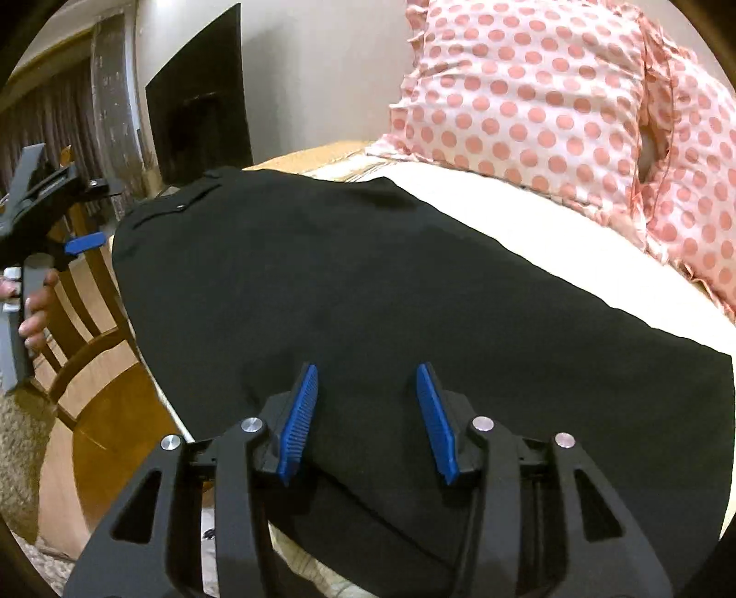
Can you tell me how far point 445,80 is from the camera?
13.96 inches

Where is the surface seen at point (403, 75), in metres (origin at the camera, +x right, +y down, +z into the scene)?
(0.082, -0.502, 0.487)

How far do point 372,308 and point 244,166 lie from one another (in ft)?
2.698

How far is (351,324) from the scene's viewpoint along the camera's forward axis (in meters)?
0.144

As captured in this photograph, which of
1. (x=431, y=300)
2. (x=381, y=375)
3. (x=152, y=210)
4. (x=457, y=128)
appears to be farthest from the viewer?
(x=457, y=128)

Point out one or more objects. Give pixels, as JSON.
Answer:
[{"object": "wooden chair", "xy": [92, 322]}]

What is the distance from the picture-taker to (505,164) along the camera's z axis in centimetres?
35.4

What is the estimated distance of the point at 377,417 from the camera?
10.8 cm

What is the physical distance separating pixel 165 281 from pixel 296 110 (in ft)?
2.653

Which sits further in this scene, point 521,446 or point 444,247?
point 444,247

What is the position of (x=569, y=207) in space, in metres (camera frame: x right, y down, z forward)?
(0.289, -0.130, 0.314)

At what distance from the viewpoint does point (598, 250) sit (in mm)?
229

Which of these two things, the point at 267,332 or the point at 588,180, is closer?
the point at 267,332

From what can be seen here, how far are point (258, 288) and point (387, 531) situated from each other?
5.83 inches

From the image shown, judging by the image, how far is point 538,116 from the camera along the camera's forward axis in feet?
0.952

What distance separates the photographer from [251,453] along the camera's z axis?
0.062 m

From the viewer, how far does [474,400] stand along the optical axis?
112mm

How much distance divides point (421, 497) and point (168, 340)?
155 millimetres
